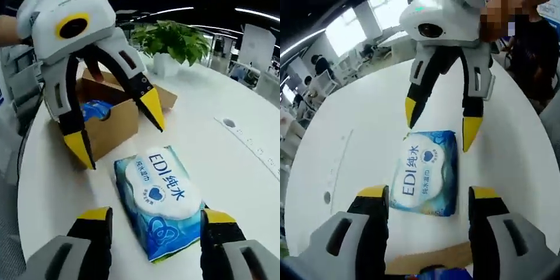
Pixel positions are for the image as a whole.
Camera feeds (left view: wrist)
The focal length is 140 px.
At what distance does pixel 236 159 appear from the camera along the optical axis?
245 millimetres

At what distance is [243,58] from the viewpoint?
321.6 cm

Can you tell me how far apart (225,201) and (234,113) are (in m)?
0.351

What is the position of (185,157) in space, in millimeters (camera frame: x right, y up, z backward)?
(90, -36, -258)

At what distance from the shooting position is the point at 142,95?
13.5cm

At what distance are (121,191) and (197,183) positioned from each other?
131 millimetres

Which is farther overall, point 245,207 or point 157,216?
point 245,207

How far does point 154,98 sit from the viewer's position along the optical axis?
139 mm

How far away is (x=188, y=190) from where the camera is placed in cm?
13.8

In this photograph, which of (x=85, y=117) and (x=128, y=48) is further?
(x=85, y=117)

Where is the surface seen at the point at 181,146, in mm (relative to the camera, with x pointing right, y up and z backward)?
(88, -14, -281)

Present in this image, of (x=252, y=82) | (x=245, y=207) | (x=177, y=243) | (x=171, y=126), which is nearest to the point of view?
(x=177, y=243)

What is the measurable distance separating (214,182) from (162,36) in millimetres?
607

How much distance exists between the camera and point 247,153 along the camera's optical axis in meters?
0.255

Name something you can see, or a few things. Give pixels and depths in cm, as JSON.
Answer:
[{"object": "white round table", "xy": [252, 226], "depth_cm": 13.4}, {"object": "potted green plant", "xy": [168, 41], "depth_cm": 48.2}, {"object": "brown cardboard shoe box", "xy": [114, 127], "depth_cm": 25.4}]

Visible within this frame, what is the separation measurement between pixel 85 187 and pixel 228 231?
8.81 inches

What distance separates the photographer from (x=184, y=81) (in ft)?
1.942

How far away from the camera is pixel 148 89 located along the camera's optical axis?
0.136 metres
